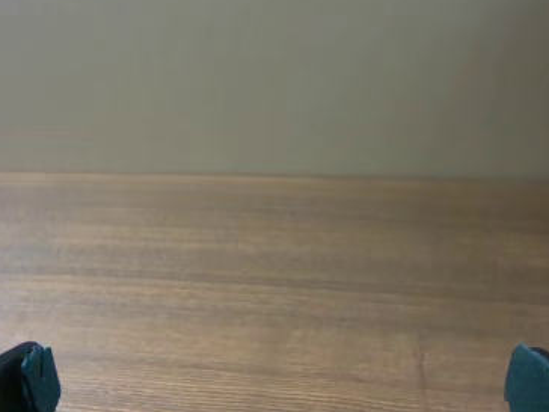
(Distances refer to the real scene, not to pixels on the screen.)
The direct distance between the spot at (46, 385) and the spot at (365, 252) works out to three hundred ninety-nine millimetres.
From the lens, the spot at (365, 252) is about four hundred seventy-three millimetres away.
Along the optical axis, the spot at (36, 187) is offset behind the spot at (46, 385) by five hundred twenty-eight millimetres.
Along the camera's viewing axis, the spot at (193, 295) is four hundred twenty-three millimetres out.
The spot at (509, 30) appears at a camera distance of five hundred eighteen millimetres.
